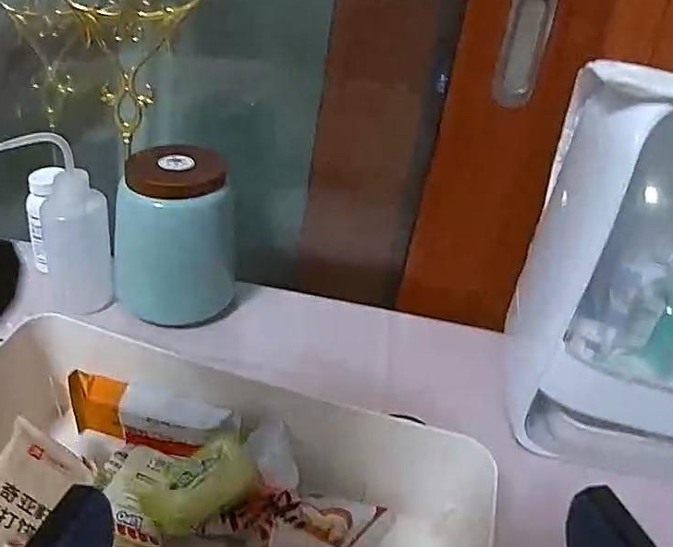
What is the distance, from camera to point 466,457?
311 millimetres

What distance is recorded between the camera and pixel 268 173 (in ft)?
1.824

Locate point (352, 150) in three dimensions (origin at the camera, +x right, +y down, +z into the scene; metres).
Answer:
(0.015, -0.118, 0.530)

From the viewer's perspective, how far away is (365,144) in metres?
0.525

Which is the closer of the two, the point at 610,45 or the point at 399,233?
the point at 610,45

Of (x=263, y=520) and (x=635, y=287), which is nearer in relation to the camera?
(x=263, y=520)

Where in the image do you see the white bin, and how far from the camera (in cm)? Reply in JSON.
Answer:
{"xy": [482, 505], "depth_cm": 28.7}

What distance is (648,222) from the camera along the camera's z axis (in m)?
0.319

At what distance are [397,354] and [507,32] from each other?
29.9 cm

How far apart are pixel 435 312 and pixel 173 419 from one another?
12.85 inches

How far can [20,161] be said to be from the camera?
22.30 inches

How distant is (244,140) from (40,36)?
0.250 metres

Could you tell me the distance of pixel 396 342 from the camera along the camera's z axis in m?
0.516

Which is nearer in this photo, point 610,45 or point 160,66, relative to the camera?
point 610,45

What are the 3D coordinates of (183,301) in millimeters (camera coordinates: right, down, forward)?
(-131, 23, 472)

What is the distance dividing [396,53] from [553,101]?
14.3 cm

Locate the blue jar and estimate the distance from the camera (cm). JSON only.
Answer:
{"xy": [174, 247], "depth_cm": 44.4}

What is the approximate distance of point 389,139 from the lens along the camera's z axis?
517mm

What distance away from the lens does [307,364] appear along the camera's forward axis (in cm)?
47.5
